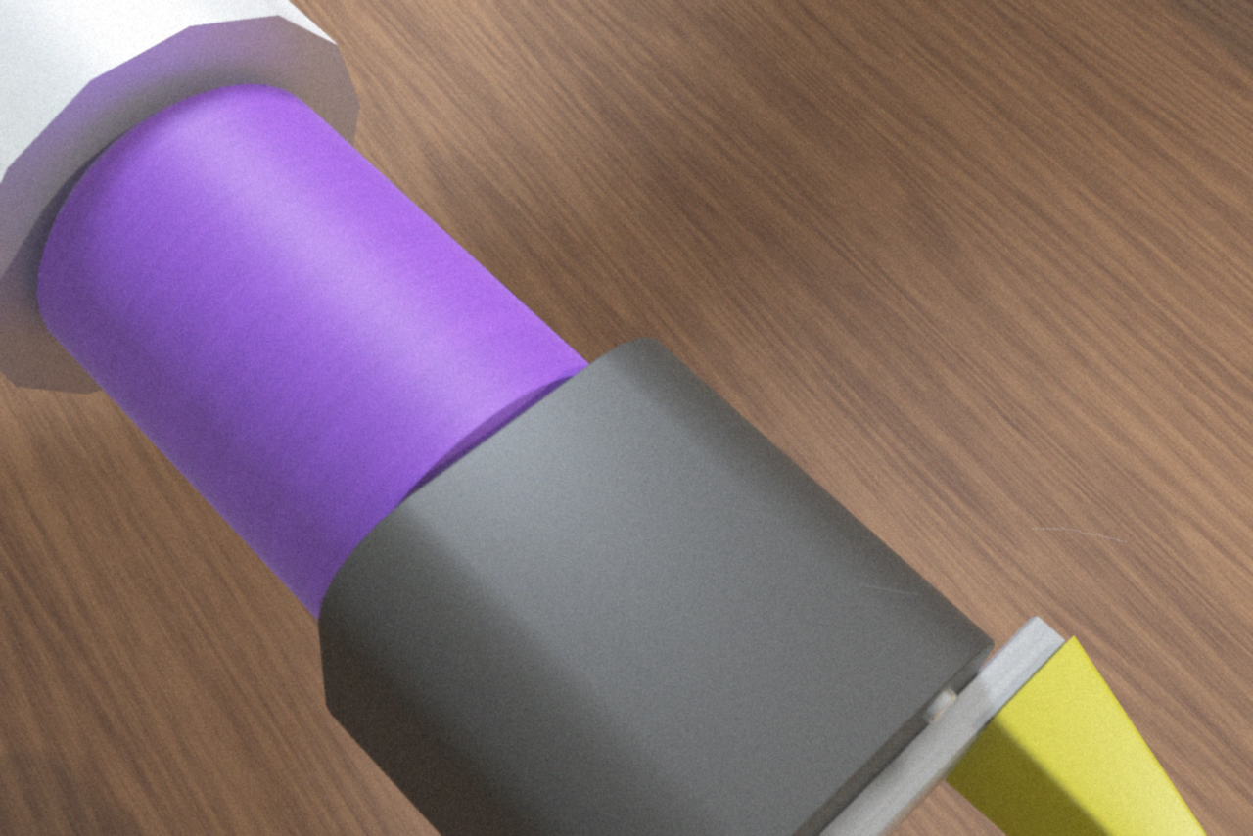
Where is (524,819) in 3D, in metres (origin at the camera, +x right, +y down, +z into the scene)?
(-0.012, 0.048, 0.195)

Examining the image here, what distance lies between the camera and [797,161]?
1.407 feet

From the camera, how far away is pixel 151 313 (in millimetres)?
229

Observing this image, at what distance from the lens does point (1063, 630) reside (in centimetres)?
35.0

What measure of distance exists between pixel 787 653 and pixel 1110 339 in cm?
22.4

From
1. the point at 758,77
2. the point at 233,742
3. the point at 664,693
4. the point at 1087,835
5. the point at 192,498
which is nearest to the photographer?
the point at 664,693

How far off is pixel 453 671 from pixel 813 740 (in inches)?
1.74

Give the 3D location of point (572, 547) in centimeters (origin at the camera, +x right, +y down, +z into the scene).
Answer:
(-0.7, 1.6, 20.4)

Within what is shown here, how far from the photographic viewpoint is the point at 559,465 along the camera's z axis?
0.210 m

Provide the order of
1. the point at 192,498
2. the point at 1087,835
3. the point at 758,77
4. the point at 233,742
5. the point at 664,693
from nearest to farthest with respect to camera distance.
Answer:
the point at 664,693, the point at 1087,835, the point at 233,742, the point at 192,498, the point at 758,77

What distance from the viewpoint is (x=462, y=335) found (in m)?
0.223

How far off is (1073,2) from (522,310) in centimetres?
29.0

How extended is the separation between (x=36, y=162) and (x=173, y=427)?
4.2 centimetres

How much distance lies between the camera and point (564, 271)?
1.334 feet

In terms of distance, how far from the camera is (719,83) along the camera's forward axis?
445mm

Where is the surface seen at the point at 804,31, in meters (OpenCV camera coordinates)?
(0.050, -0.109, 0.458)

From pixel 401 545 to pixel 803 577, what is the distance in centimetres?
5.1

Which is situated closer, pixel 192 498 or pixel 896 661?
pixel 896 661

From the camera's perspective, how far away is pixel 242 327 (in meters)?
0.223

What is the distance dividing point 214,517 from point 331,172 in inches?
5.80

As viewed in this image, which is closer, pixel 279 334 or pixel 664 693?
pixel 664 693

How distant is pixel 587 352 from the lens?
392 millimetres

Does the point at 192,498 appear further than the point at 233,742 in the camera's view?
Yes
